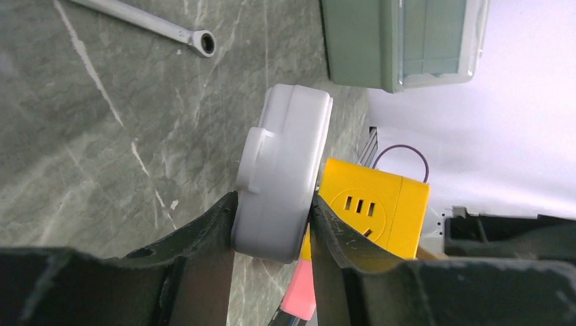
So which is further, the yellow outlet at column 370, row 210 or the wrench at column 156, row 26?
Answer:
the wrench
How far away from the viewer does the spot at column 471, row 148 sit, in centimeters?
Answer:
74.0 centimeters
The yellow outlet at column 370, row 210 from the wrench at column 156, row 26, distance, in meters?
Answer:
0.190 meters
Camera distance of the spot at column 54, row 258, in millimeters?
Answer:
35 millimeters
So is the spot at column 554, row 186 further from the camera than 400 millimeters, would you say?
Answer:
yes
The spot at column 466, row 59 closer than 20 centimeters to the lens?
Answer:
no
